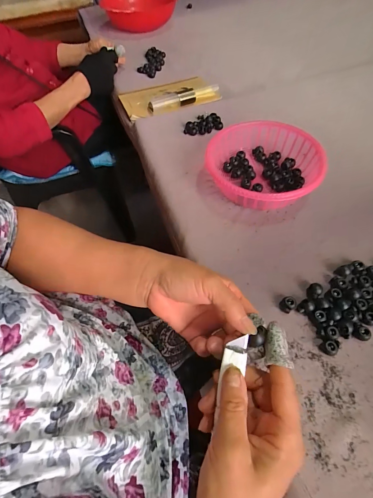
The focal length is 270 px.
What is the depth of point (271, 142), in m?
0.382
